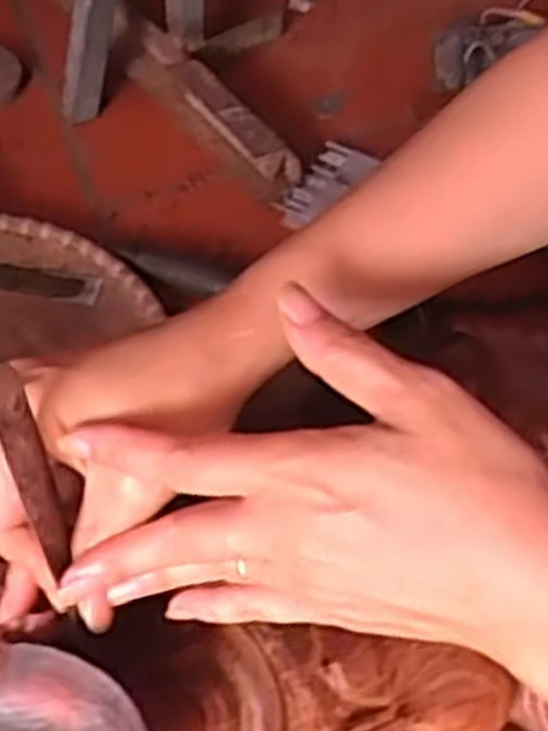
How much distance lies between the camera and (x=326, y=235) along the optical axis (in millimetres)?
374

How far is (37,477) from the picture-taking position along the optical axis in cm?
33.8

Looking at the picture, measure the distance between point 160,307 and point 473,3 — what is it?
1.729 ft

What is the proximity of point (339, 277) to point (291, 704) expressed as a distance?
0.528 ft

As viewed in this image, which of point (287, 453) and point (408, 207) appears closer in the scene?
point (287, 453)

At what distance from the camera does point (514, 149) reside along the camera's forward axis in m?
0.38

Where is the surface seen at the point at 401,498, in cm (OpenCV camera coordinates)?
(3.8, 3.9, 30.0)

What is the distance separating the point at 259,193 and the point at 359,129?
11.7 cm

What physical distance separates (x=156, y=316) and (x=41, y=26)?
37.3 cm

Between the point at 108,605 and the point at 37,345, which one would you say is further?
the point at 37,345

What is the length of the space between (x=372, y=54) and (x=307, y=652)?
718 mm

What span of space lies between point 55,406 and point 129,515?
0.05m

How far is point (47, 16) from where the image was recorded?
93.8 centimetres

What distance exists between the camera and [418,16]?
1001 millimetres

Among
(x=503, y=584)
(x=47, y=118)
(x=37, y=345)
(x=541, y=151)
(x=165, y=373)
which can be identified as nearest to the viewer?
(x=503, y=584)

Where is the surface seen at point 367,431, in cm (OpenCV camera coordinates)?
(2.9, 2.0, 31.0)

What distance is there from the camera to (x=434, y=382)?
1.018ft

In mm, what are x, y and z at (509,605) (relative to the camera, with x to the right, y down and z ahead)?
(68, 70, 294)

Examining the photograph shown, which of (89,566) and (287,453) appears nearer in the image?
(287,453)

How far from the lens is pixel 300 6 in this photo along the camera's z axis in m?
0.95

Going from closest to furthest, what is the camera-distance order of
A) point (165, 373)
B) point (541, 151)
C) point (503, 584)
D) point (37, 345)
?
1. point (503, 584)
2. point (165, 373)
3. point (541, 151)
4. point (37, 345)

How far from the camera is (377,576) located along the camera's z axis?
0.31 meters

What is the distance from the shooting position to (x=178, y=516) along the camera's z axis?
344 millimetres
